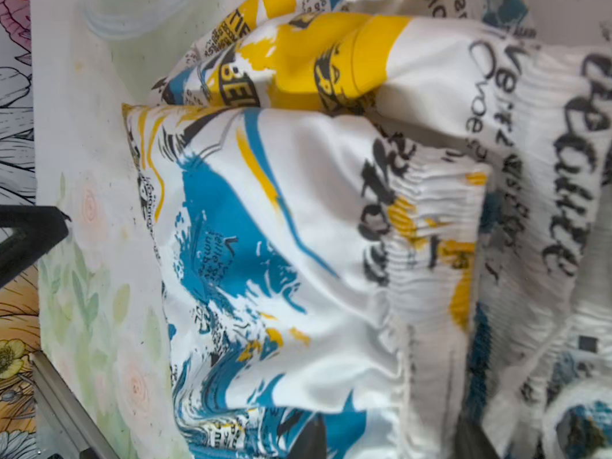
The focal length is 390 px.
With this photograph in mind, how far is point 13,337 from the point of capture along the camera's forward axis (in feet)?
2.17

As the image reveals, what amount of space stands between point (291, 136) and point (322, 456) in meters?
0.07

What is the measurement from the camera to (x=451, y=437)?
0.08m

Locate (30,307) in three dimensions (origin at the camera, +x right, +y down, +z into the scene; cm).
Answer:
(-38.3, 10.3, 66.3)

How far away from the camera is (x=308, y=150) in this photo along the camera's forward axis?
0.350 ft

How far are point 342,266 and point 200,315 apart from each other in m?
0.09

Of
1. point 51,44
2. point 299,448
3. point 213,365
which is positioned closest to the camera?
point 299,448

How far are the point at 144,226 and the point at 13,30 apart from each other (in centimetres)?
37.4

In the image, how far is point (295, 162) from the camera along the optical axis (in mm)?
109

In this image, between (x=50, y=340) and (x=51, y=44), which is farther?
(x=50, y=340)

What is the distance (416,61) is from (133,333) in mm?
386

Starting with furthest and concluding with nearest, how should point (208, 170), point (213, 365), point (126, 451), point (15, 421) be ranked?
point (15, 421) → point (126, 451) → point (213, 365) → point (208, 170)

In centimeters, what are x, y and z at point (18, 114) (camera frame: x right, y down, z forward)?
(-36.0, -14.1, 59.4)

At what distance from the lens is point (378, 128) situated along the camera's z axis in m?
0.10

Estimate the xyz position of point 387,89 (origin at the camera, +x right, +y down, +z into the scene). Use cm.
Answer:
(2.3, -3.6, 10.3)

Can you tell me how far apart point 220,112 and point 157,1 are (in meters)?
0.23

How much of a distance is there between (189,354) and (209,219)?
0.07 m

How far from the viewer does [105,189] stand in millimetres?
423

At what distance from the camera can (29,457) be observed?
722mm

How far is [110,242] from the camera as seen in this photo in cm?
42.7

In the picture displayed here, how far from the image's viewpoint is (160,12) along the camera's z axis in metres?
0.32

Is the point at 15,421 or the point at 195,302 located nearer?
the point at 195,302
